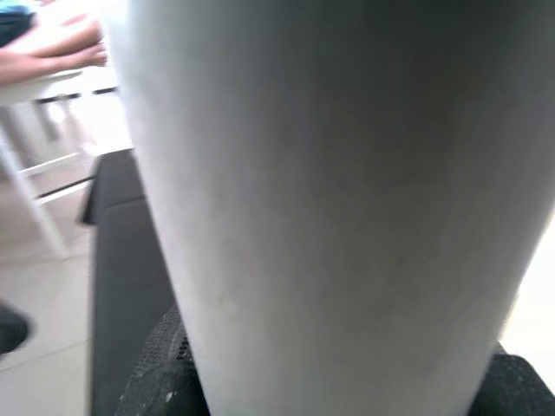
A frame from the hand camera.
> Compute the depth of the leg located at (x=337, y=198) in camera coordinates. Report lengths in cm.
It's about 4.0 cm away.
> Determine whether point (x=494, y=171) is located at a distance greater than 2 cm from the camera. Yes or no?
Yes.
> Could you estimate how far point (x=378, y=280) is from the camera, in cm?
Point (x=378, y=280) sits about 4.4 cm away.
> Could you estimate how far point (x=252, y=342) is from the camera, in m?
0.052 m or so.
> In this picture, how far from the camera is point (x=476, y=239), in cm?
About 4.4 cm.
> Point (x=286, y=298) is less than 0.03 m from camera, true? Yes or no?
No.
